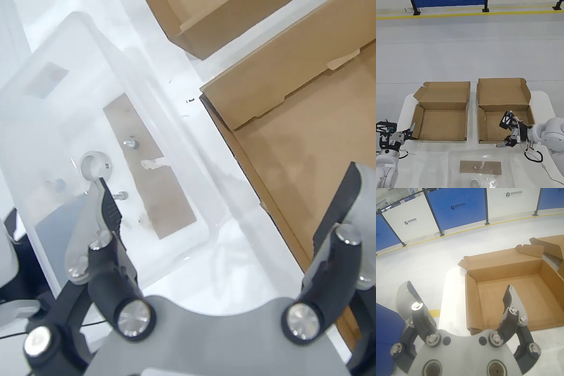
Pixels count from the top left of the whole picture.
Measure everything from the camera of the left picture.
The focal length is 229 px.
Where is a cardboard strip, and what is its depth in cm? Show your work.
Location: (160, 196)
Opposite edges: (112, 101), (177, 231)
Apparent size = sqrt((177 - 112)**2 + (231 - 101)**2) = 145 px
True size ~ 21.6 cm
Depth = focal length * true size / apparent size = 229 * 21.6 / 145 = 34.1 cm
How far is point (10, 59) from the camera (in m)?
1.452
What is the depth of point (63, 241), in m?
0.273
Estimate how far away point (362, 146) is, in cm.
25.5
